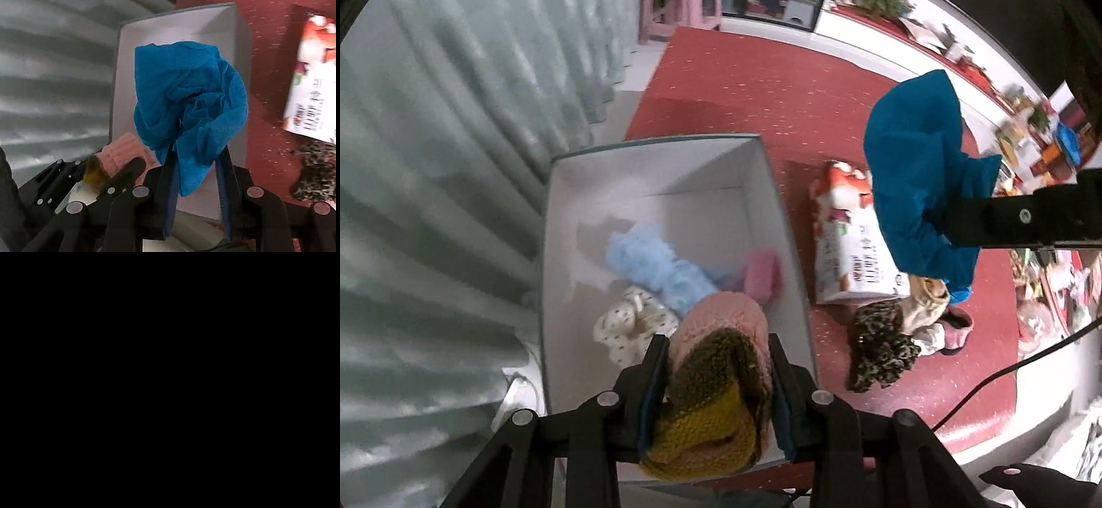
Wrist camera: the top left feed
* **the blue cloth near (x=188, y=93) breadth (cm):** 6.2
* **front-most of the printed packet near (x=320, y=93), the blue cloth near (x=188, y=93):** blue cloth
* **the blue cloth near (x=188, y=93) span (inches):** 3.5
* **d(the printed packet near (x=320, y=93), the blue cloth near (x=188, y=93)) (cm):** 18.3
